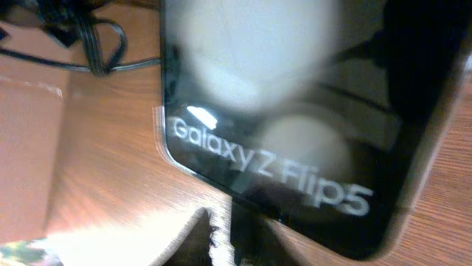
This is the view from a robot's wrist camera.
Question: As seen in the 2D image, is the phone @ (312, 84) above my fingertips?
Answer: Yes

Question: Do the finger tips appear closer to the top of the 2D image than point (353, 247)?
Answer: Yes

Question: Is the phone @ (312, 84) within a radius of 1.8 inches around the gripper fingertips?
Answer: No

